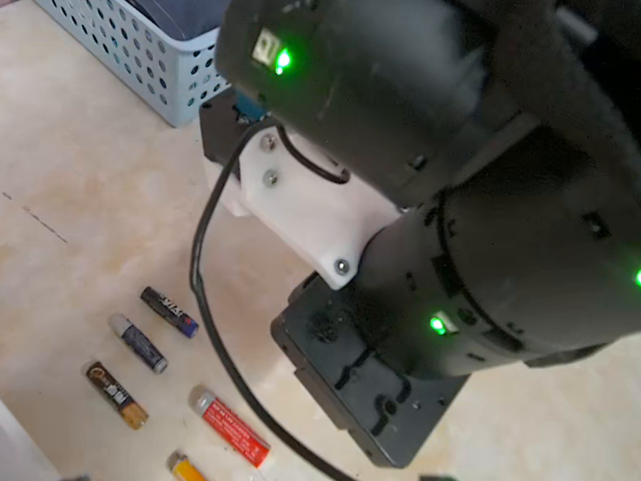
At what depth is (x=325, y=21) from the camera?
92 mm

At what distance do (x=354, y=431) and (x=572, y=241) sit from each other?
0.103 m

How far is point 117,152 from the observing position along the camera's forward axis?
0.363 metres

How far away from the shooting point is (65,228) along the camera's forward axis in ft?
1.033

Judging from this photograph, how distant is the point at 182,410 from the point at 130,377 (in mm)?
37

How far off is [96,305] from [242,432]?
11.9 cm

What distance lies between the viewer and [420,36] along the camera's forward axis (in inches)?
3.59

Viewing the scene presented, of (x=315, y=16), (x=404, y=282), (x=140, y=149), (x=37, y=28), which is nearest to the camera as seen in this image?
(x=315, y=16)

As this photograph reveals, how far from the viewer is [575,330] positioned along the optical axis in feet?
0.397

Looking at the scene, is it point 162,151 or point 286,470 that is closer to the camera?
point 286,470

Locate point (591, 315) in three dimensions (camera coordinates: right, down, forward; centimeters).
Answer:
(5.7, 1.5, 11.5)

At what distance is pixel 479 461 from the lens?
1.038ft

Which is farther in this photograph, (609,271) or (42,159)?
(42,159)

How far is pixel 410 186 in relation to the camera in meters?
0.107

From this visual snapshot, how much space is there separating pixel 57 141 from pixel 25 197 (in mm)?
56

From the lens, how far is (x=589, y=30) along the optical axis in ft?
0.274

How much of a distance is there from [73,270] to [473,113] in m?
0.286

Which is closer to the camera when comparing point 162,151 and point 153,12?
point 153,12

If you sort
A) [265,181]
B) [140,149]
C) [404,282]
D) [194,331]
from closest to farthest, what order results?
1. [404,282]
2. [265,181]
3. [194,331]
4. [140,149]

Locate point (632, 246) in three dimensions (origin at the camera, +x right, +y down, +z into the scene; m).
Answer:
(0.057, 0.001, 0.100)

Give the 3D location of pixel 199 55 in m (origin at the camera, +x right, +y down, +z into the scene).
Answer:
(-0.093, -0.131, 0.350)

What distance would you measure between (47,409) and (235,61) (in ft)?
0.789

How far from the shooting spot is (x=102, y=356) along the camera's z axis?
27.8cm
